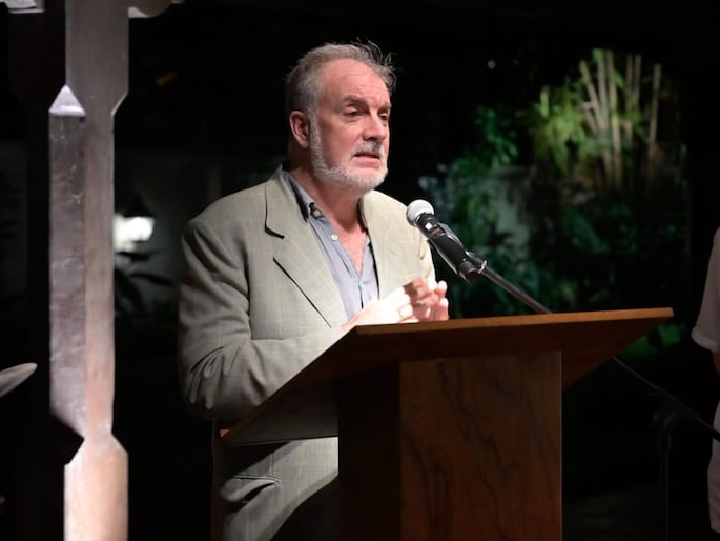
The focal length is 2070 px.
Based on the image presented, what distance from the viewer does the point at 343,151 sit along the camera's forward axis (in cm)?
465

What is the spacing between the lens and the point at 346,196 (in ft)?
15.5

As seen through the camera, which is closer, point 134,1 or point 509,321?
point 509,321

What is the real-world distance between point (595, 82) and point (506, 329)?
572 inches

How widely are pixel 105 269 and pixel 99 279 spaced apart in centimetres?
5

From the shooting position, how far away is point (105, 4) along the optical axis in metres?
7.22

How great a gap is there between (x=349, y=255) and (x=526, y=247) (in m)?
12.0

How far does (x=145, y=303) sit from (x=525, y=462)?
1204 cm

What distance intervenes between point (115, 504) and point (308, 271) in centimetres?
316

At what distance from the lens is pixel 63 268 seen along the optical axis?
7098 millimetres

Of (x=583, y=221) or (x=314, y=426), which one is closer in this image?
(x=314, y=426)

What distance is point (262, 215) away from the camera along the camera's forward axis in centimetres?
454

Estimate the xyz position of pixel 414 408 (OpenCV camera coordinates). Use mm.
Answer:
(85, 215, 3221)

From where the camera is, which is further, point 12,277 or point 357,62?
point 12,277

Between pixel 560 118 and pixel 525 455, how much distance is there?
1332 centimetres

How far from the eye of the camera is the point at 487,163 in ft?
52.8

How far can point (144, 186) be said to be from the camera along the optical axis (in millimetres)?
15318

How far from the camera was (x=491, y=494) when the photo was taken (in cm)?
337

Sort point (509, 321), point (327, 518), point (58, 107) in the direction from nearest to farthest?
point (509, 321) < point (327, 518) < point (58, 107)

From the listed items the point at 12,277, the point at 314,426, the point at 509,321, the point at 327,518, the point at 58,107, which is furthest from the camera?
the point at 12,277

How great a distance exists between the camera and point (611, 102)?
1734 cm

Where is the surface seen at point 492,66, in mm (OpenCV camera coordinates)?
(953, -1464, 14923)

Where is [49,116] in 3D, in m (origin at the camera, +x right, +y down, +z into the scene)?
(-1.05, -0.52, 7.03)
